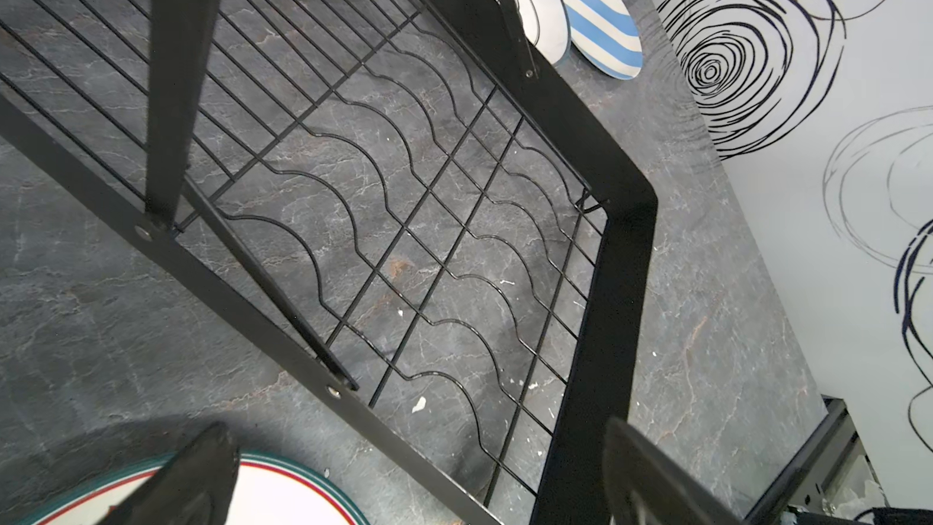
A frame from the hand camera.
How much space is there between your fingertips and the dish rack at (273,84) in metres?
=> ~0.223 m
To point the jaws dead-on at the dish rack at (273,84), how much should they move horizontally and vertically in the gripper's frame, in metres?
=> left by 0.094 m; up by 0.041 m
